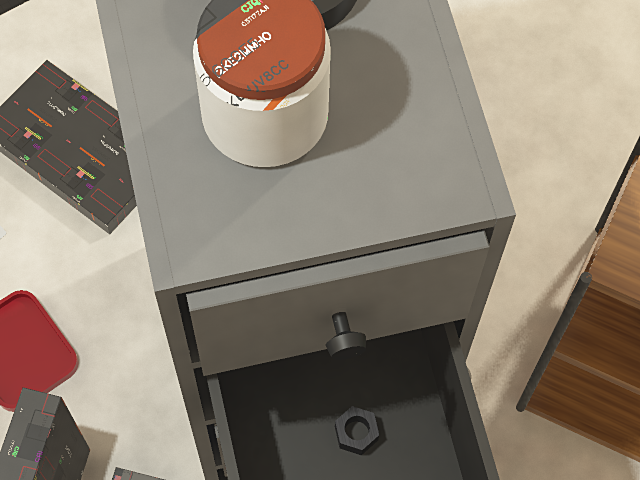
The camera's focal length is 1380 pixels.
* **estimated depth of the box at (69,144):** 1.5 m.
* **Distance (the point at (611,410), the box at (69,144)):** 0.7 m.
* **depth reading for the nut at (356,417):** 1.1 m.
